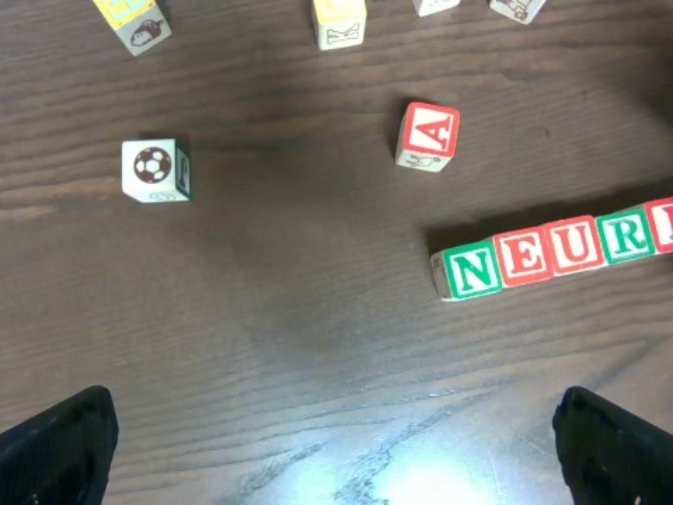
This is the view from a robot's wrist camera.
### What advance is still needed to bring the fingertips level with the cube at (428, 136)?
Something like 7.6 in.

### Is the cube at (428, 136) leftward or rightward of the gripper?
Should be right.

